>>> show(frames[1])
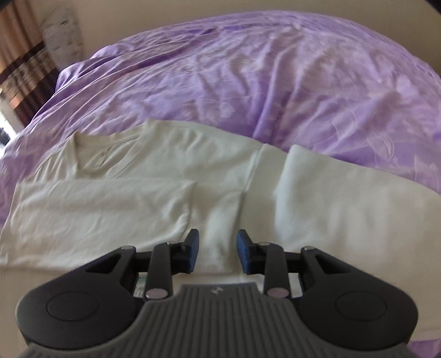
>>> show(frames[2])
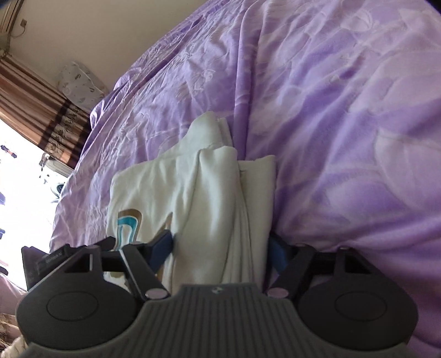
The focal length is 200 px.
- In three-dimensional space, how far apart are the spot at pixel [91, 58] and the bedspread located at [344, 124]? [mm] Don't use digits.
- two thousand one hundred thirty-five millimetres
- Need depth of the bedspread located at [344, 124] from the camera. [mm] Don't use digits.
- ninety-seven millimetres
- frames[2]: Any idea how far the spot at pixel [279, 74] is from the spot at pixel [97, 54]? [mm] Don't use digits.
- one thousand nine hundred eighty-five millimetres
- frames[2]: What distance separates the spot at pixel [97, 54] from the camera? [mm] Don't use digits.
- one thousand three hundred sixty-five millimetres
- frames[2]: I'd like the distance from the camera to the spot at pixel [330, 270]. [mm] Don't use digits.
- seventy-three millimetres
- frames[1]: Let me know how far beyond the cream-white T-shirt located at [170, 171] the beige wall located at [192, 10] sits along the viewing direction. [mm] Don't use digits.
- eight hundred ninety-two millimetres
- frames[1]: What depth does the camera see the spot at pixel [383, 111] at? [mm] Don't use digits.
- two hundred twenty millimetres
